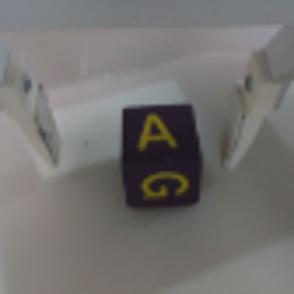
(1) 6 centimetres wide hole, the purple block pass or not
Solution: Yes
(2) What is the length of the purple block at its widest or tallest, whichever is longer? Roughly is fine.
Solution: About 5 centimetres, I think.
